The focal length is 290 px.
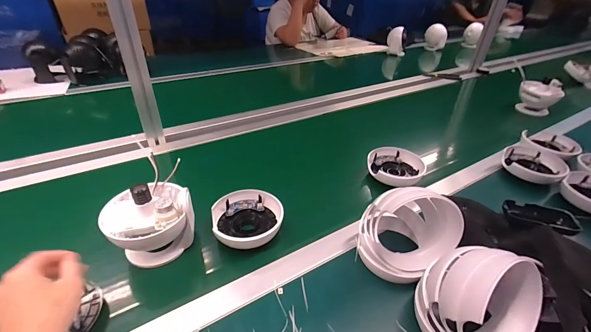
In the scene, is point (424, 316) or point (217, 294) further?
point (217, 294)

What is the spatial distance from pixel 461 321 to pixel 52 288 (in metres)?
0.40

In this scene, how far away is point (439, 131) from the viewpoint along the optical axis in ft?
4.89

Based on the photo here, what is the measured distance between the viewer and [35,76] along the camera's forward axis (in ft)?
3.49

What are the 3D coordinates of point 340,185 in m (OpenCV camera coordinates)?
(0.146, 0.062, 0.933)

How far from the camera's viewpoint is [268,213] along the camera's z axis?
1.670ft

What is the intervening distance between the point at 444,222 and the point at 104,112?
1255mm

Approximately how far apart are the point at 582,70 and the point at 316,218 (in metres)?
1.35

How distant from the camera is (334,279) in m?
0.43

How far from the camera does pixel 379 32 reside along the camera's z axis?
6.273ft

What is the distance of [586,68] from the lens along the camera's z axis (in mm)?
1238

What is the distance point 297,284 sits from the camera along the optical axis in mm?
406

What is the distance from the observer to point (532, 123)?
0.92 meters

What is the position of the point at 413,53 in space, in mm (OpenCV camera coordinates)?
(757, -724, 1854)

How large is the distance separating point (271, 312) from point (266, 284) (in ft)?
0.14

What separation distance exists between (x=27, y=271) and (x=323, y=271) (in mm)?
338

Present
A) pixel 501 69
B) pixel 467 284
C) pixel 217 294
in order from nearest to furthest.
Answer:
pixel 467 284 < pixel 217 294 < pixel 501 69

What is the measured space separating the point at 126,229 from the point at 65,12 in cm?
232.0

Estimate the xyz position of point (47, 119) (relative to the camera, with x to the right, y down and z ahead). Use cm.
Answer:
(-96.3, -18.1, 112.6)

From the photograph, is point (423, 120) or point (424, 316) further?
point (423, 120)

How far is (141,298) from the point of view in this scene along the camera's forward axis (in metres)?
0.46

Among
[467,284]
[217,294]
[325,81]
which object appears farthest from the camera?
[325,81]
